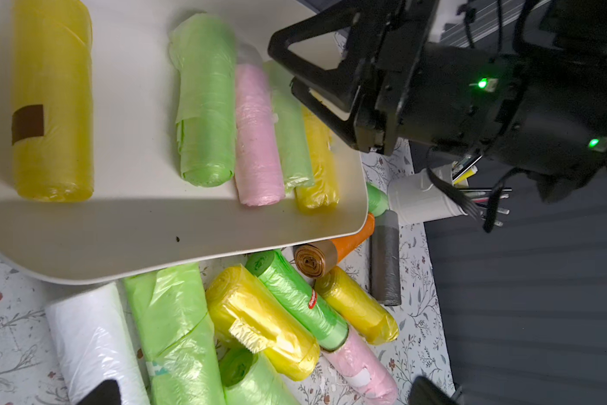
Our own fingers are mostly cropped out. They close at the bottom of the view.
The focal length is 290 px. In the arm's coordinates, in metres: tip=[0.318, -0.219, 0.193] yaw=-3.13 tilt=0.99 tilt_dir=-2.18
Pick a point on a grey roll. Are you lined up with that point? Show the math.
Grey roll: pixel (384, 265)
Spot straight below the gripper: (127, 354)
Offset right in the image: about 0.384 m
Offset up in the image: about 0.094 m
Image right, in the arm's axes = (cos(yaw), sin(yaw)) = (cos(-3.13), sin(-3.13)) = (-1.000, -0.012)
Image up, in the arm's axes = (-sin(yaw), cos(yaw)) = (0.012, -1.000)
Move = offset right * image right + offset up * image up = 0.384 * (-1.000, -0.012) + 0.094 * (0.012, -1.000) = (-0.383, -0.099) m
Target = tip + move = (0.318, -0.219) + (-0.383, -0.099) = (-0.065, -0.318) m
Length of the move = sqrt((-0.383)^2 + (-0.099)^2) = 0.396 m
Lined up (within 0.02 m)? 0.396 >= 0.02, so no
